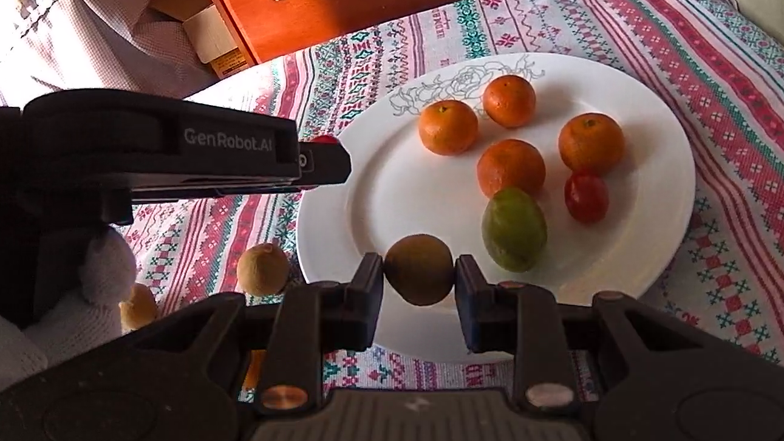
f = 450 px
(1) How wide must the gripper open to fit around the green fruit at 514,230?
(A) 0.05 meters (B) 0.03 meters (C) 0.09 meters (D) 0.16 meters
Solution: B
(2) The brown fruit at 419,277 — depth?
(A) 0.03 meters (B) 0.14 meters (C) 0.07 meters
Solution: B
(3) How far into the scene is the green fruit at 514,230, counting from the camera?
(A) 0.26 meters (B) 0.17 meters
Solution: B
